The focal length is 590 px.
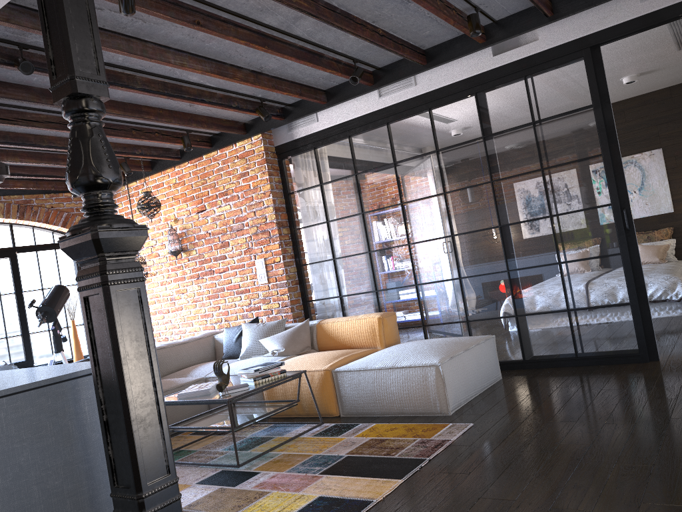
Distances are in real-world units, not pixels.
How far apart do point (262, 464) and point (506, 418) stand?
1.47m

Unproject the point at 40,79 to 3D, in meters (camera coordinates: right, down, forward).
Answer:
(-2.11, -1.26, 4.15)

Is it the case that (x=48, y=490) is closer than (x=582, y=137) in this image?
Yes

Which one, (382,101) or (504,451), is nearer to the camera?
(504,451)

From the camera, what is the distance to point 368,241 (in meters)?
5.60

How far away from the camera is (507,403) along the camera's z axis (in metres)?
3.87

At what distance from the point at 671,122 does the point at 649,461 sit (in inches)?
261

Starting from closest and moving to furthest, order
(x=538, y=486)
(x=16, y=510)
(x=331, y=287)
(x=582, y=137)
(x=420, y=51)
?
(x=16, y=510) → (x=538, y=486) → (x=582, y=137) → (x=420, y=51) → (x=331, y=287)

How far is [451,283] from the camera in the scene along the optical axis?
203 inches

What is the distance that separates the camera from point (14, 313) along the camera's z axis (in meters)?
40.0

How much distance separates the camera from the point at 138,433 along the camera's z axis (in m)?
1.76

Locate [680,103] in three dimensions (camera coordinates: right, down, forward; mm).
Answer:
(4430, -2046, 7711)

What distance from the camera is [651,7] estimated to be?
413 centimetres

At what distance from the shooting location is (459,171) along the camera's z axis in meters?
5.04

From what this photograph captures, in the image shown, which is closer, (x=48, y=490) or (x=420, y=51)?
(x=48, y=490)

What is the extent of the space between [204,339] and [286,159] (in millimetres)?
2031

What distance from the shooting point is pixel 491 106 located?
15.9 feet

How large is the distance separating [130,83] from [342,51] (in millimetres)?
1613

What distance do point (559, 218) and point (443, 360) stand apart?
5.22 feet

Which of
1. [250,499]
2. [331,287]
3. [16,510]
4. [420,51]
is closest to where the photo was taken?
[16,510]

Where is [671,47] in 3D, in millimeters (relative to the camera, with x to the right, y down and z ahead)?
(3367, -2163, 6026)

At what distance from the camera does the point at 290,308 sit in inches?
234

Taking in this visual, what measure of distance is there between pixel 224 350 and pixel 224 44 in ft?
9.59
